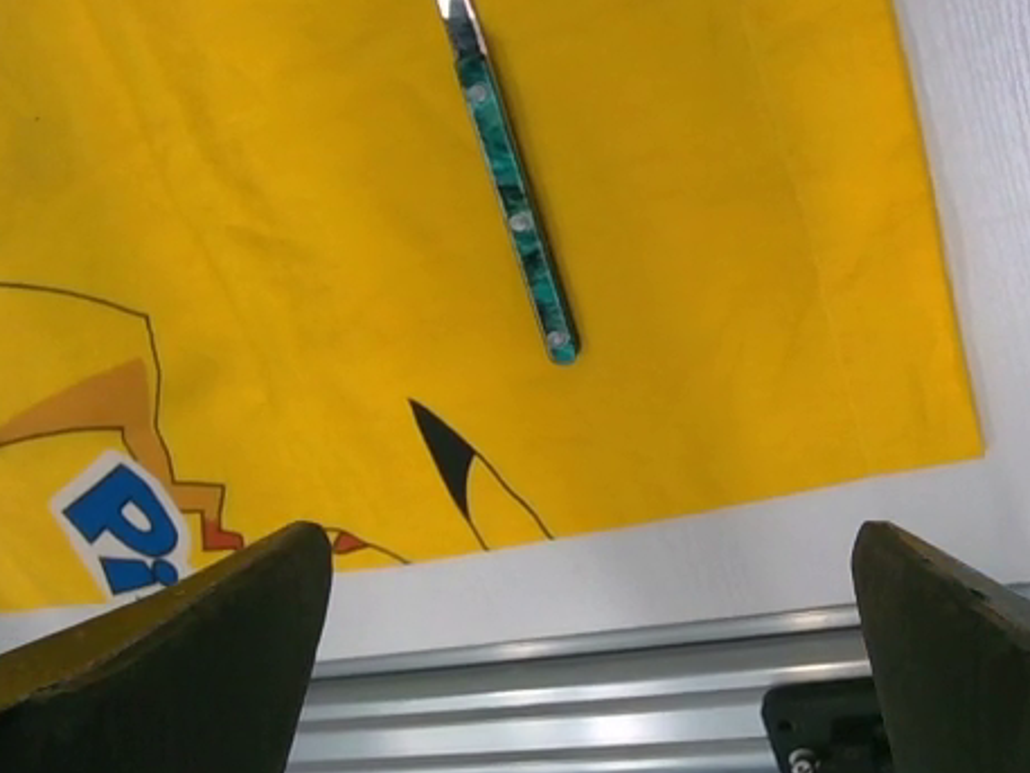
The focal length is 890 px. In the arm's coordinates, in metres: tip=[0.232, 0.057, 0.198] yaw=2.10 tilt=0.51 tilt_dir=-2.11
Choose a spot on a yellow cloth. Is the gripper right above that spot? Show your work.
Yellow cloth: pixel (176, 113)
Spot straight below the gripper: (731, 259)
Gap right in the image ≈ -0.217 m
Gap up in the image ≈ 0.041 m
Image right, in the arm's axes = (cos(yaw), sin(yaw)) = (cos(2.10), sin(2.10)) = (-0.505, 0.863)
Image up, in the arm's axes = (-sin(yaw), cos(yaw)) = (-0.863, -0.505)
Move = gap right × image right + gap up × image up = -0.217 × (-0.505, 0.863) + 0.041 × (-0.863, -0.505) = (0.074, -0.208) m
Target = tip + move = (0.232, 0.057) + (0.074, -0.208) = (0.306, -0.151) m
Distance to move = √(0.074² + (-0.208)²) = 0.221 m
Lined up (within 0.02 m)? 0.221 ≥ 0.02, so no
